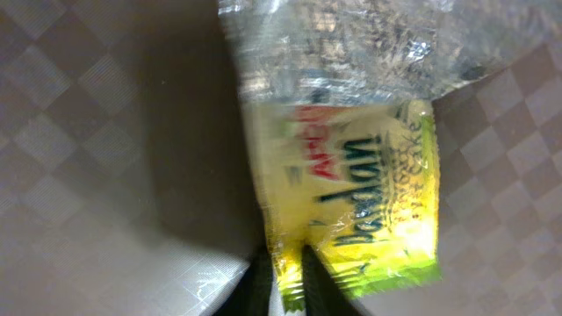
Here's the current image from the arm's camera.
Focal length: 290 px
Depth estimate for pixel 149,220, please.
about 3.5 inches
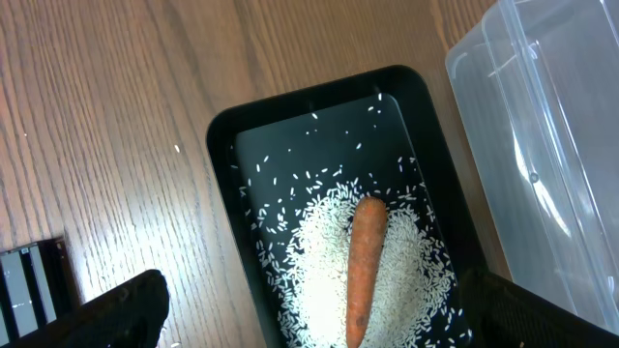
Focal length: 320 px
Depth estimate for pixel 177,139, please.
about 10.7 inches
